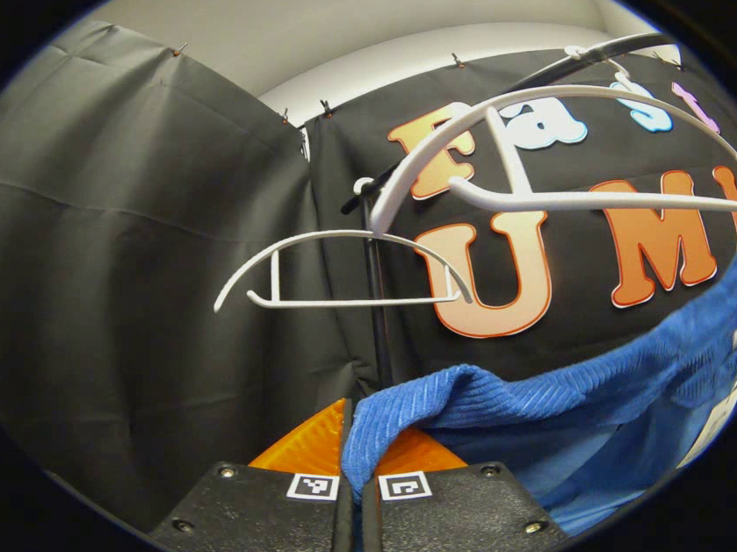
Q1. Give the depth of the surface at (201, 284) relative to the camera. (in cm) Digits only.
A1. 44.8

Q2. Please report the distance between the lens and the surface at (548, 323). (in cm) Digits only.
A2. 50.0

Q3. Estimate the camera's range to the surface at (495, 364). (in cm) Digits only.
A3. 56.3

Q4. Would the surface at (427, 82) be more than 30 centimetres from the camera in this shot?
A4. Yes

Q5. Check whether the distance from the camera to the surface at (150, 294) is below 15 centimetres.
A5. No

